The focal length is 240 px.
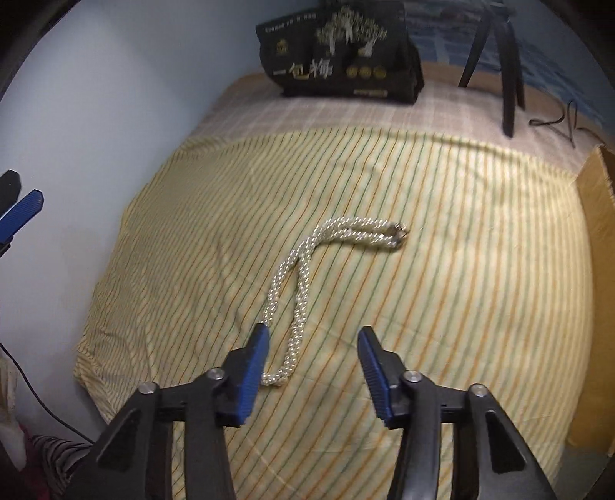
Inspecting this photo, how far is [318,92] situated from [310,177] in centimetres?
19.0

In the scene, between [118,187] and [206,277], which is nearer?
[206,277]

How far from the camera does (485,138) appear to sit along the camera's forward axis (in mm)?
175

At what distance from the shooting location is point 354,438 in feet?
0.402

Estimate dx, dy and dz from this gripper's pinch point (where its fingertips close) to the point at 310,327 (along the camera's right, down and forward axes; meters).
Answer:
(0.000, 0.005, 0.034)

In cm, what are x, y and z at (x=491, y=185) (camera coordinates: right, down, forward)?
(15.9, -7.2, 15.3)

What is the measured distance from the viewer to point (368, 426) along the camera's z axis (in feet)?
0.404

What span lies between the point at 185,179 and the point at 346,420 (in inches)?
14.04

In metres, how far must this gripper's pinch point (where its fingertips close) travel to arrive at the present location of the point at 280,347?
0.046

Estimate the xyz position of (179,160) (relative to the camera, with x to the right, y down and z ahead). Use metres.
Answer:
(-0.228, -0.188, 0.340)

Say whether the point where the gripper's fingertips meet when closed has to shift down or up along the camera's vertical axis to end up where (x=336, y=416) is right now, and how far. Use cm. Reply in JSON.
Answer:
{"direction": "down", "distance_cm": 6.1}

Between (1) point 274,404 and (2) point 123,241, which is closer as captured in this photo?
(1) point 274,404

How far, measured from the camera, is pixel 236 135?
1.021ft

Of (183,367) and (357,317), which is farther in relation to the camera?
(183,367)

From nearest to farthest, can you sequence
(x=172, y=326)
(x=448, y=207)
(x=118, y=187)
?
(x=448, y=207), (x=172, y=326), (x=118, y=187)

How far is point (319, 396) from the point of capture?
14.2 centimetres

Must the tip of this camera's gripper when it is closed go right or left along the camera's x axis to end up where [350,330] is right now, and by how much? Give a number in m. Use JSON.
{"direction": "right", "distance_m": 0.026}

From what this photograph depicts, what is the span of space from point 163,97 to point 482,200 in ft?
1.765

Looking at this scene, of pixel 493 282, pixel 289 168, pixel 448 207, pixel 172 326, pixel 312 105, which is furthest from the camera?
pixel 312 105

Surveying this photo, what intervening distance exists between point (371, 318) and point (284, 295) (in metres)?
0.068

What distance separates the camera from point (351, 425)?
0.127 m

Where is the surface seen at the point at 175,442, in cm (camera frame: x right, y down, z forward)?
(-13.2, 17.1, 15.5)

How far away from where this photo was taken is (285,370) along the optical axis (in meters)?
0.156

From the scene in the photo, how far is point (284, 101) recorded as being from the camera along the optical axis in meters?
0.316

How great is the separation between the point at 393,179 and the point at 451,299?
0.374 feet

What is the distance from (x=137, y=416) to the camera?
0.166 feet

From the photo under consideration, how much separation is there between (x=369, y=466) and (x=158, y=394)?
0.441 feet
